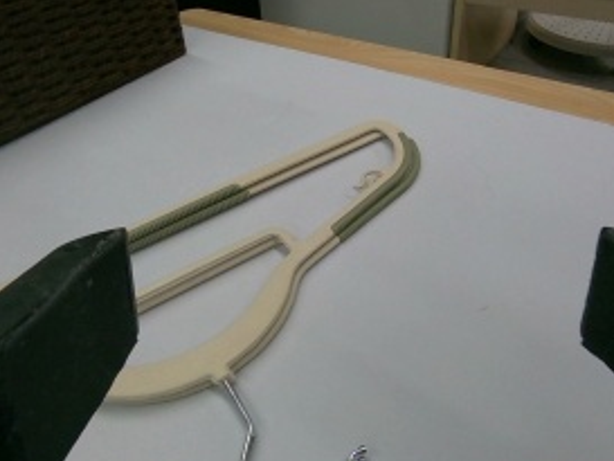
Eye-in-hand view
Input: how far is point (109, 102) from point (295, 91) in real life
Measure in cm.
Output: 18.2
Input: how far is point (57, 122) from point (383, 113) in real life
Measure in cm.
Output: 29.7
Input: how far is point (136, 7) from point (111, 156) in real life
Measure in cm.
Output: 17.6
